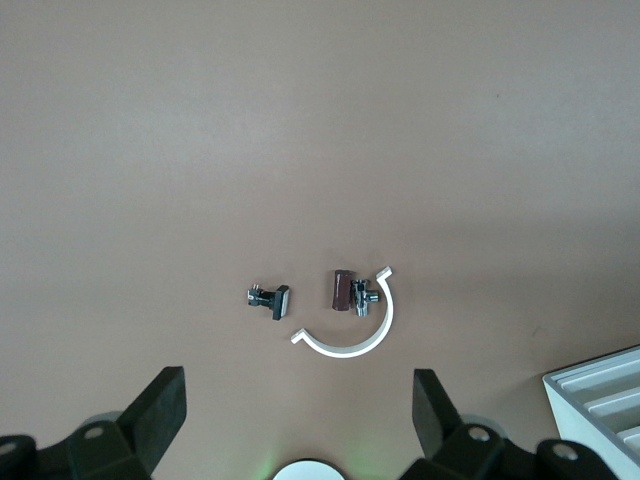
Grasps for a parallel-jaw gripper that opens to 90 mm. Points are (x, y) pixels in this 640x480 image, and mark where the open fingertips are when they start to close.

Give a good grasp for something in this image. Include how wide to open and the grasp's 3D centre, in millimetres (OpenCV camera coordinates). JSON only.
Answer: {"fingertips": [[276, 279], [281, 322]], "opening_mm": 73, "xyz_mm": [-72, 93, 634]}

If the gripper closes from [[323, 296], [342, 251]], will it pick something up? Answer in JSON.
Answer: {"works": false, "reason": "slips"}

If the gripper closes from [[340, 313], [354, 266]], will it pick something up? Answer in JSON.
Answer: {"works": true}

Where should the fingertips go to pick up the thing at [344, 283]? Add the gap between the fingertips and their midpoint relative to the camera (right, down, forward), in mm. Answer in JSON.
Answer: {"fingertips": [[347, 313], [361, 271]], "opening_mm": 74, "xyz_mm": [50, 79, 629]}

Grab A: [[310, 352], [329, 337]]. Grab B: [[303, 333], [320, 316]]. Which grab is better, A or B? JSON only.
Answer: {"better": "A", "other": "finger_hits_object"}

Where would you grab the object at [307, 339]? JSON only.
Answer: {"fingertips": [[361, 331], [377, 352]]}

